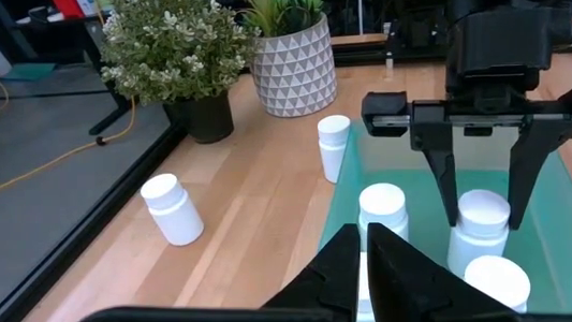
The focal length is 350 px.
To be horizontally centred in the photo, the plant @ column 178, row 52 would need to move right.
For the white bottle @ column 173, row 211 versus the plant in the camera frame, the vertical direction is down.
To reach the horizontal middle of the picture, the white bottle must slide right.
